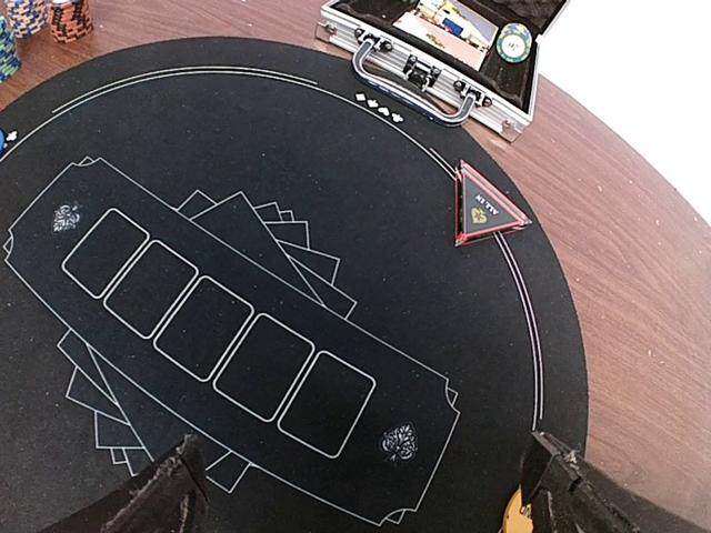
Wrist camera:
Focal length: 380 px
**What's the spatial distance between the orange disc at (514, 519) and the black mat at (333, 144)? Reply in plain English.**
My estimate is 257 millimeters.

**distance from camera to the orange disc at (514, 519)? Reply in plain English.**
Estimated at 165 millimeters.

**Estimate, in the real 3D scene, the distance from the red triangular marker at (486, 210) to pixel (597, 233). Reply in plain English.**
Roughly 137 millimeters in a straight line.

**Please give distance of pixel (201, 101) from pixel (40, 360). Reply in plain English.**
Roughly 191 millimeters in a straight line.

